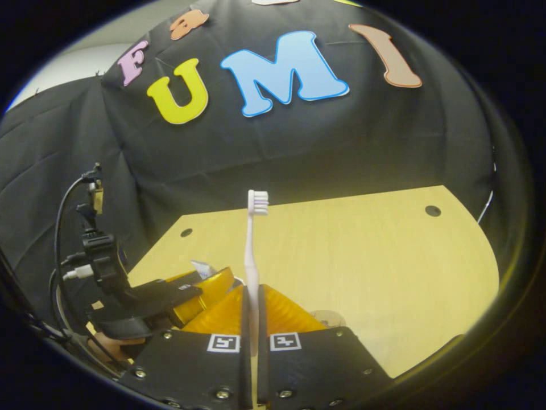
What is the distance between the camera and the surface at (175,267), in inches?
18.3 inches
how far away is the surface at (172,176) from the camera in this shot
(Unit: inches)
31.2 inches
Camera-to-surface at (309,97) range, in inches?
17.8 inches
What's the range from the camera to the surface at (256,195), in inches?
6.3 inches
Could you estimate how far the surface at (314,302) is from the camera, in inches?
11.8 inches
